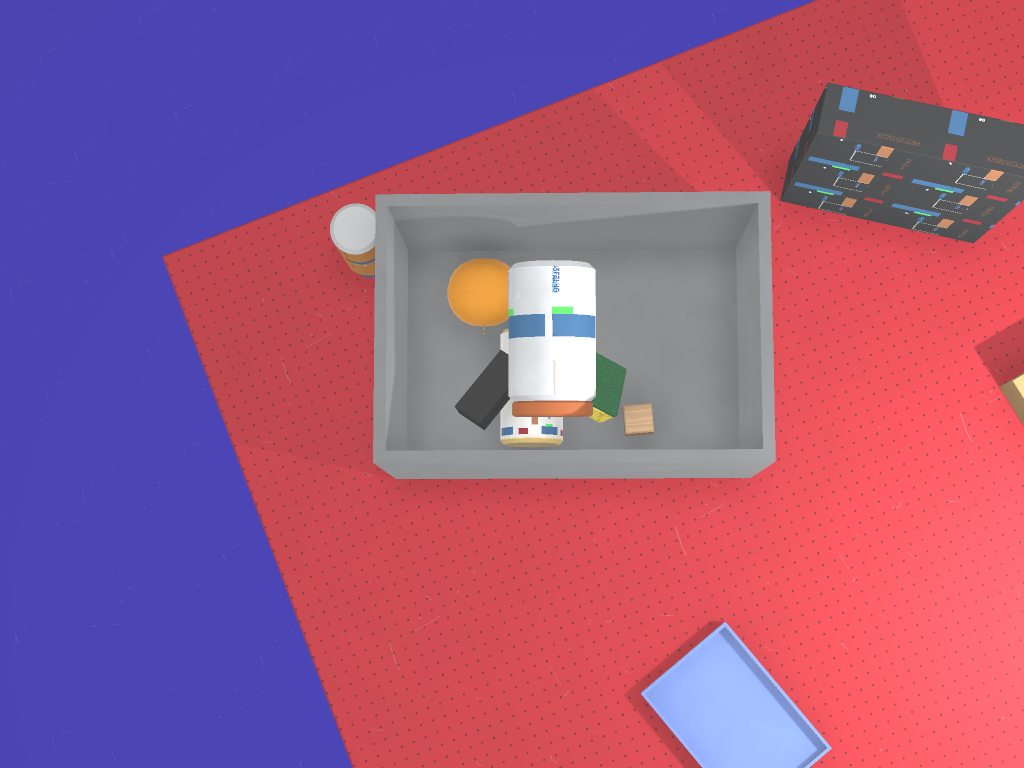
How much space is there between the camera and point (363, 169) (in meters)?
2.810

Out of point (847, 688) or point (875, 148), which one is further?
point (847, 688)

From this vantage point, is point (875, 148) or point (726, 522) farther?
point (726, 522)

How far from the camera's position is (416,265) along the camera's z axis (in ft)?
6.090

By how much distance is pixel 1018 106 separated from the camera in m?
1.860

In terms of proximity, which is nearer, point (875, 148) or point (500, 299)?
point (875, 148)

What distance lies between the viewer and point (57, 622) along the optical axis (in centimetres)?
273.2

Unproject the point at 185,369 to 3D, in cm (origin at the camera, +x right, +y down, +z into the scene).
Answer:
(-53.3, -2.4, 277.7)

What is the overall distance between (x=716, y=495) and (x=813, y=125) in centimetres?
41.5

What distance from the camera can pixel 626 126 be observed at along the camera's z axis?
187.1cm

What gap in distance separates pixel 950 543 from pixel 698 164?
48.9 cm

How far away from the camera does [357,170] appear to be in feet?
9.218

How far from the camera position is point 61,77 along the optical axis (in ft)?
9.337

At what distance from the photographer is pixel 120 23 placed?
2855 mm

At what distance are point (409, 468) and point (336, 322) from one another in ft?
0.801

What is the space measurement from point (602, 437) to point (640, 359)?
0.309ft

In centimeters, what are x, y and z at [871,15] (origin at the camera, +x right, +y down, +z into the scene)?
(39.7, -40.7, 187.9)
